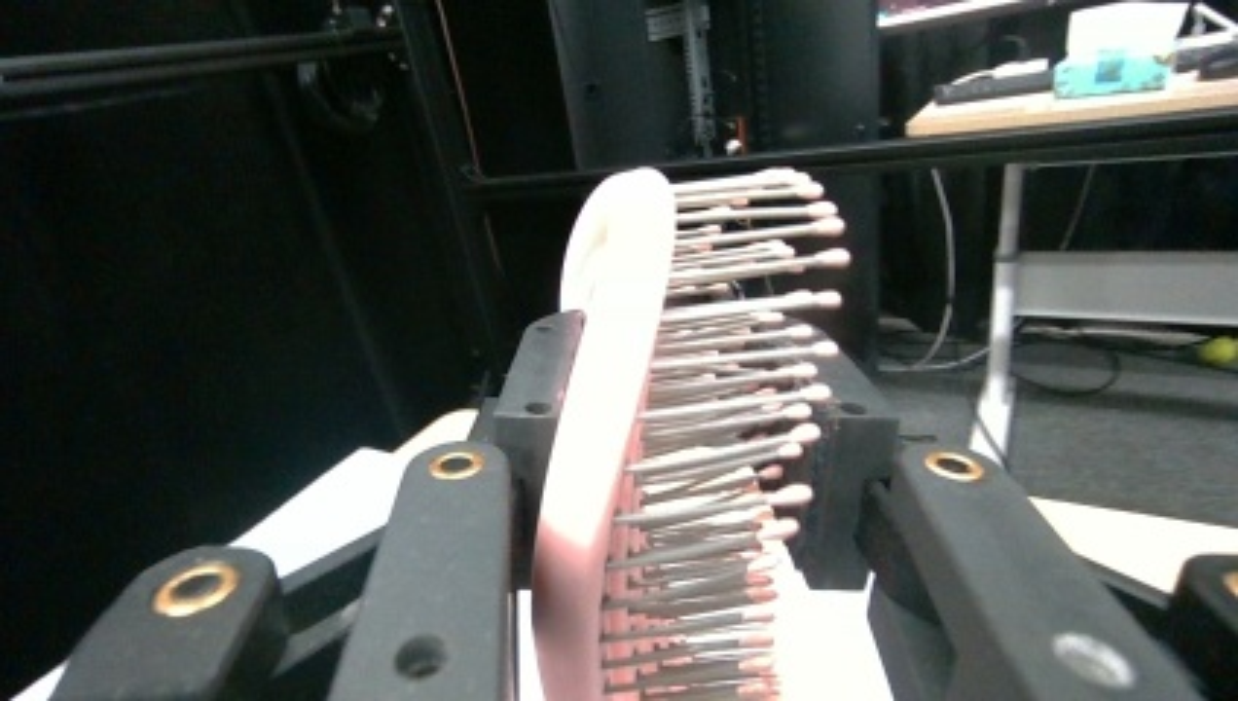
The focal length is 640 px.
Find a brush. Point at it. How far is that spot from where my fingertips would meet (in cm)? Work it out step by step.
Where the fingertips would meet: at (667, 387), depth: about 11.2 cm
Brush: at (693, 392), depth: about 9.1 cm
Forward = object depth - fingertip depth = 9.1 - 11.2 = -2.1 cm
Right of the fingertips: about 0.2 cm
Down from the fingertips: about 0.0 cm
Total distance = sqrt(forward^2 + right^2 + down^2) = sqrt((-2.1)^2 + 0.2^2 + 0.0^2) = 2.1 cm
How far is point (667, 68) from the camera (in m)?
1.825
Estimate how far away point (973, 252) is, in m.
1.464
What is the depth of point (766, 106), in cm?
168.8
